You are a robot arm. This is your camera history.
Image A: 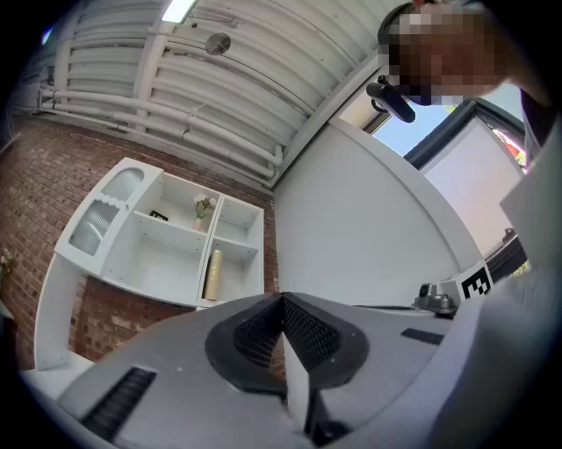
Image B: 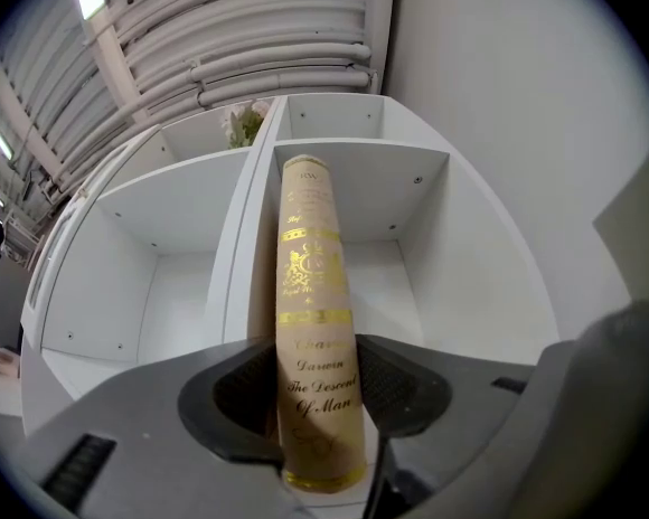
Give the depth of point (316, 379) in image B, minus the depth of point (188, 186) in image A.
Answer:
-67.3 cm
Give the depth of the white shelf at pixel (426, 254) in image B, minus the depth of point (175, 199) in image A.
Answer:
-49.1 cm
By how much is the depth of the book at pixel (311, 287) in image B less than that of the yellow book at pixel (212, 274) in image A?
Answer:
44.8 cm
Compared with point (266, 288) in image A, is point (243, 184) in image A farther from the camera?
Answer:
yes
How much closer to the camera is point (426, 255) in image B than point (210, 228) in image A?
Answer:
36.2 cm
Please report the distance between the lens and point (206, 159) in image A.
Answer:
approximately 123.6 cm
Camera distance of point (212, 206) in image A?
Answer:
approximately 78.8 cm
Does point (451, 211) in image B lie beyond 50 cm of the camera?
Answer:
no
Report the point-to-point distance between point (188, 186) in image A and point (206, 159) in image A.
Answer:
approximately 69.8 cm
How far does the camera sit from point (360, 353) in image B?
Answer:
approximately 9.1 cm
